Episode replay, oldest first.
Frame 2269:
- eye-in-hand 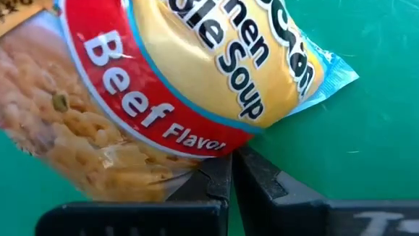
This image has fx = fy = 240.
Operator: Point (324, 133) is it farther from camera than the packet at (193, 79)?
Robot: yep
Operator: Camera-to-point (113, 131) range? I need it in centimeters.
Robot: 7.1 cm
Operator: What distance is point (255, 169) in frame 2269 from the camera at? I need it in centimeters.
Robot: 7.5 cm
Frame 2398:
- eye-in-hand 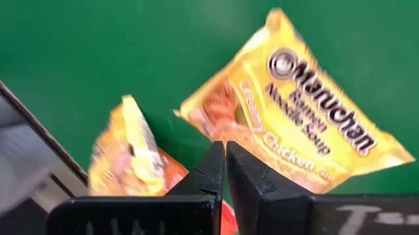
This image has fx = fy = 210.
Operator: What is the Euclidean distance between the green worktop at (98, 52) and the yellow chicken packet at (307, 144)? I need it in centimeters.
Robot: 22.0 cm
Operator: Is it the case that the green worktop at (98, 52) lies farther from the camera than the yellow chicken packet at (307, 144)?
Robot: yep
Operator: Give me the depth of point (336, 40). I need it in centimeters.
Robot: 16.2 cm
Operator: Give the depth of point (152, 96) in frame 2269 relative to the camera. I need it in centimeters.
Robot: 6.7 cm
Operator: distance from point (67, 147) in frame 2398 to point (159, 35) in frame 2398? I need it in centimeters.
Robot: 21.7 cm
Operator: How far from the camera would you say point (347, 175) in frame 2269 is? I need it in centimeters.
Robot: 9.7 cm
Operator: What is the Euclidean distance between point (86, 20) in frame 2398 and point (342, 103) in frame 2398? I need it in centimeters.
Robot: 24.4 cm
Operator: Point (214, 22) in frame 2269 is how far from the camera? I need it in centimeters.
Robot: 6.5 cm
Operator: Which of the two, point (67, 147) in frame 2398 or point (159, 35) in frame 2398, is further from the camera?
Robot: point (67, 147) in frame 2398
